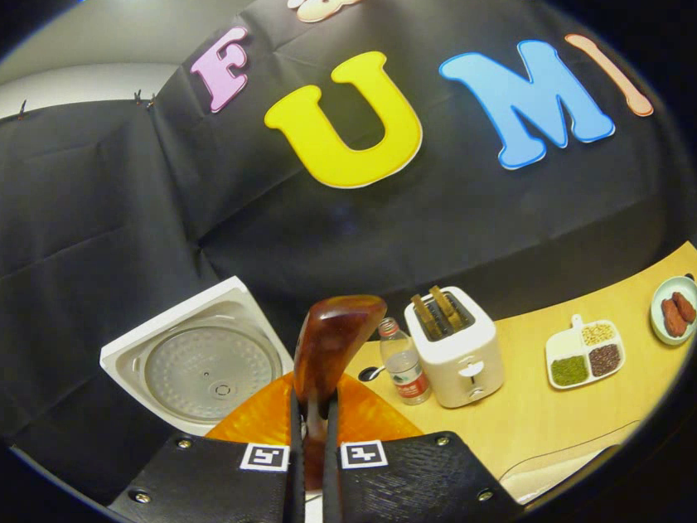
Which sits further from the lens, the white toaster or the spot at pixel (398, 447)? The white toaster.
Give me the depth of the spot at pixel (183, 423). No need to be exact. ~11 inches.
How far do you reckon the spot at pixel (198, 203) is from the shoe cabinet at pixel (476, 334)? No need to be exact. No shoe cabinet in view.
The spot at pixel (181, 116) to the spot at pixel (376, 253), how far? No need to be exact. ~34 inches.
